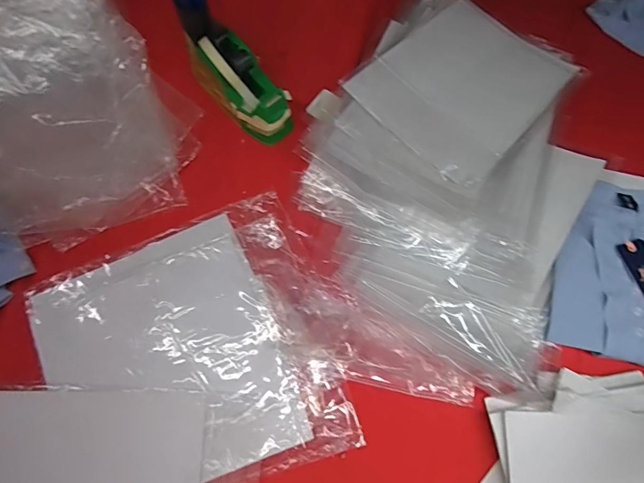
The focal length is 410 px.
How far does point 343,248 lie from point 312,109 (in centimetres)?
21.4

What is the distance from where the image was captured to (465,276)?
1.585 ft

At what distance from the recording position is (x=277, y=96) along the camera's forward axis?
527 mm

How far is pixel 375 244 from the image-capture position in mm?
513

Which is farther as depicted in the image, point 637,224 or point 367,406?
point 637,224

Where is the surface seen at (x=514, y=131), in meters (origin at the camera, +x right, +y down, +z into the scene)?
(0.258, -0.148, 0.544)

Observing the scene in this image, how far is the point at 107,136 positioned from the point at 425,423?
1.836 feet

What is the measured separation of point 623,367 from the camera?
51.0cm

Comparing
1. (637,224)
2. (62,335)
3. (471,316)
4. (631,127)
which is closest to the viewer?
(471,316)

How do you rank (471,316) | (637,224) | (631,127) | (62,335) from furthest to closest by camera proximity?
(631,127), (637,224), (62,335), (471,316)

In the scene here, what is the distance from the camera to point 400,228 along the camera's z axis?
50.7 centimetres

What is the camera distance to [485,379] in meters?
0.465

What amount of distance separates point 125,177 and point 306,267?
27.0cm

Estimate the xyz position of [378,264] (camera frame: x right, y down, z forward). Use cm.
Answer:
(7.2, 3.0, 51.2)

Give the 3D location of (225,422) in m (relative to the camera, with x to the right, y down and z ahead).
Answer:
(-0.110, 0.206, 0.462)

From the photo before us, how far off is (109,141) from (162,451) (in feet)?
1.339

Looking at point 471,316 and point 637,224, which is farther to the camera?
point 637,224

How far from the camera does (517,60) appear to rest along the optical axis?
0.587 metres

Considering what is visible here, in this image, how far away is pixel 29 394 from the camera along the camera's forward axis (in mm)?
461

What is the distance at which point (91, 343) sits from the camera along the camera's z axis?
48.2 cm

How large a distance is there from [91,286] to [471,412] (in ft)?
1.604

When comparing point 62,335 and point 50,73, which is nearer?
point 62,335

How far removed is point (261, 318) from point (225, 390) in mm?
92
